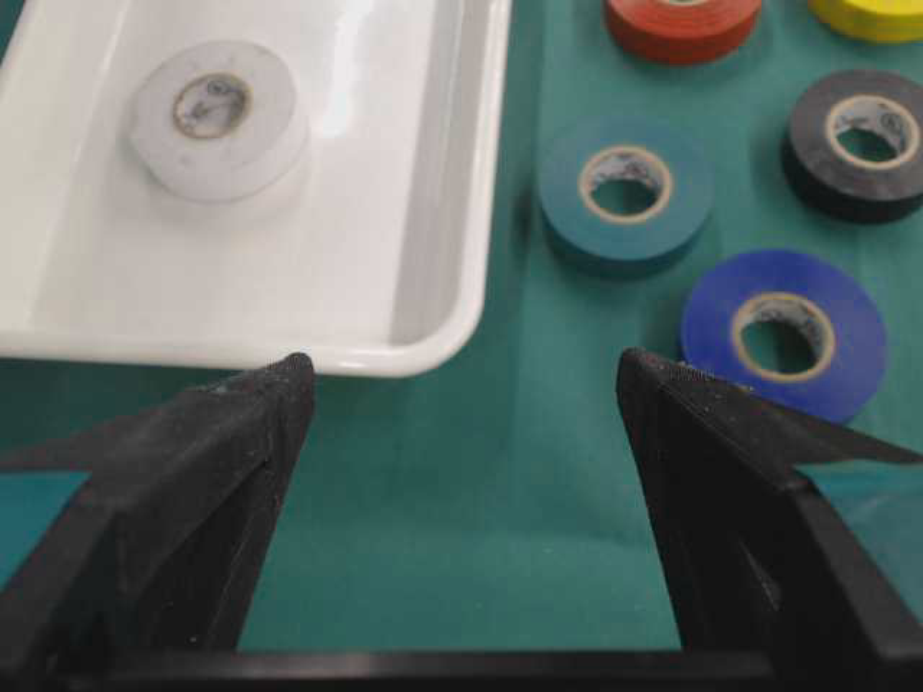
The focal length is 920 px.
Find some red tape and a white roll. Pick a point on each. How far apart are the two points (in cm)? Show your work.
Red tape: at (668, 32), depth ≈ 40.4 cm
White roll: at (219, 129), depth ≈ 40.4 cm
Gap in the image plane ≈ 20.2 cm
Depth gap = 40.4 − 40.4 = 0.0 cm
Total distance = √(gap in the image plane² + depth gap²) = √(20.2² + 0.0²) = 20.2 cm
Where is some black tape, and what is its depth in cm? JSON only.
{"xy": [876, 193], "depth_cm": 36.0}
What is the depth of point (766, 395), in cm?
32.9
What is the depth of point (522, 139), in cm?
40.8
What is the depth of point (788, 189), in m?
0.39
